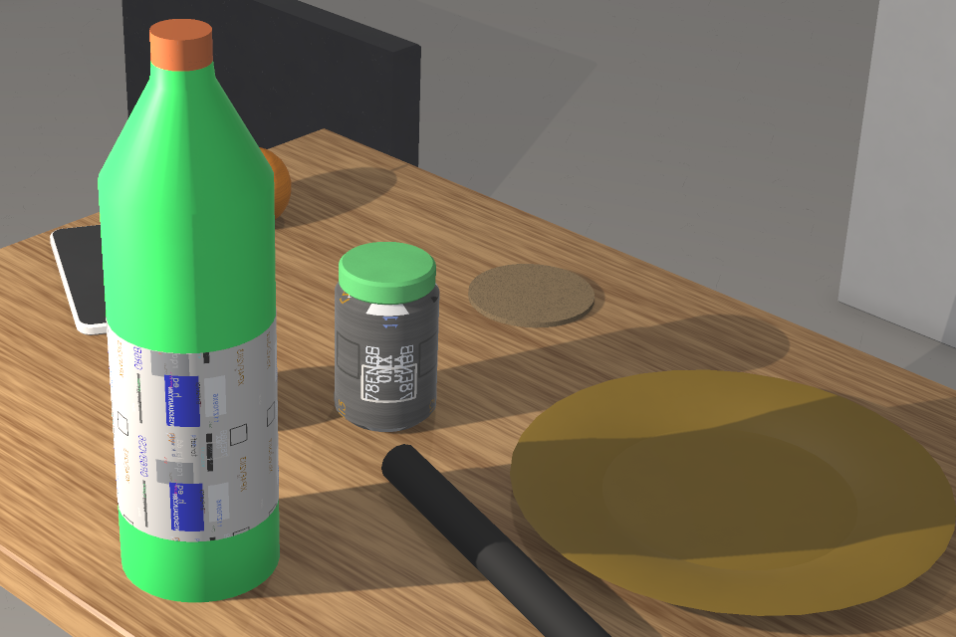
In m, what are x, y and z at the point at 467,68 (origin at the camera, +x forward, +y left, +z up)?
(3.951, 0.021, 0.504)

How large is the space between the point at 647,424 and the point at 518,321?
15.6 cm

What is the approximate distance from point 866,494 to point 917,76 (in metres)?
1.813

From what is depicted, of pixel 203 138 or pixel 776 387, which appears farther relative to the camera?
pixel 776 387

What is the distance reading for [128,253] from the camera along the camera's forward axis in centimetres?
96.9

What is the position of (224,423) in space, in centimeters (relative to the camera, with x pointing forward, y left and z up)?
(101.3, 13.1, -5.4)

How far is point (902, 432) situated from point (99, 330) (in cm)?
53.0

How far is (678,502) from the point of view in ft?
3.797

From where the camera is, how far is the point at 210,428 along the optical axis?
3.318 feet

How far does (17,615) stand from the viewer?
91.90 inches

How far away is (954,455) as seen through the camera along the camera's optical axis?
1222mm

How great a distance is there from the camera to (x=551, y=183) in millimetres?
3474

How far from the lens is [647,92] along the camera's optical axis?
12.705 feet

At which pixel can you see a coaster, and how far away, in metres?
(531,296), 1.379 metres

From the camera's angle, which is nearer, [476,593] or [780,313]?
[476,593]

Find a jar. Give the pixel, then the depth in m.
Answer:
[386, 336], 1.182 m

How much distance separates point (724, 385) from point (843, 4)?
3266 millimetres

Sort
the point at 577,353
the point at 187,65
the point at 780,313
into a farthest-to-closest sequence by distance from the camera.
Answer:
1. the point at 780,313
2. the point at 577,353
3. the point at 187,65

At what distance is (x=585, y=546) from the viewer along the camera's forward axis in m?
1.099
